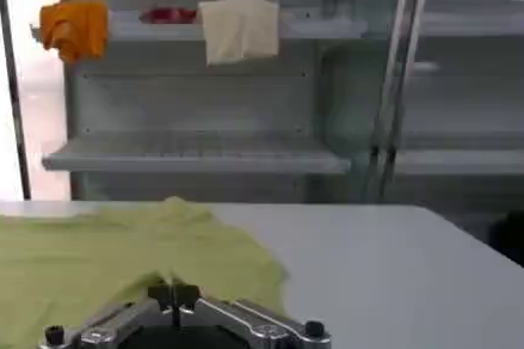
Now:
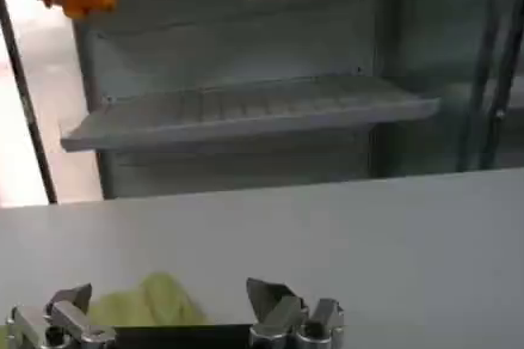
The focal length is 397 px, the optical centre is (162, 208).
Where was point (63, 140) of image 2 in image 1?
[44, 160]
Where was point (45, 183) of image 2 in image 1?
[25, 194]
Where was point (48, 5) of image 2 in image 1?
[47, 48]
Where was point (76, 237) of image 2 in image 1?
[56, 221]
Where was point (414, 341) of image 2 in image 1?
[250, 282]
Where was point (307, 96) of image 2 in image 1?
[252, 147]
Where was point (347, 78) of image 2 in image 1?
[288, 136]
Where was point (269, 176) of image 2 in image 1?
hidden
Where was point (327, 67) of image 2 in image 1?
[273, 126]
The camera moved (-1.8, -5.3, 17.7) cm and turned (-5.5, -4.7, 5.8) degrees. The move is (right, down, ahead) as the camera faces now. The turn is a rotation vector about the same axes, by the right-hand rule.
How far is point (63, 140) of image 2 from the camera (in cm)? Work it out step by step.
In image 1: (44, 160)
Lens distortion: small
With the camera's turn undone = (44, 160) rotated by (5.5, 4.7, -5.8) degrees = (71, 133)
Shift in x = 71 − 63 = 8 px, too small to triangulate
Depth by eye ≈ 104.0 cm
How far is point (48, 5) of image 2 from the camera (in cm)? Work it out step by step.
In image 1: (47, 48)
Lens distortion: small
With the camera's turn undone = (47, 48) rotated by (5.5, 4.7, -5.8) degrees = (60, 17)
Shift in x = 60 − 48 = 12 px
Pixels from centre = 60 − 162 = -102 px
Depth = (focal length × move right − pixels from centre × move ahead) ÷ shift = (397 × (-1.8) − (-102) × 17.7) ÷ 12 = (-714.6 − (-1805.4)) ÷ 12 = 1090.8 ÷ 12 = 90.9 cm
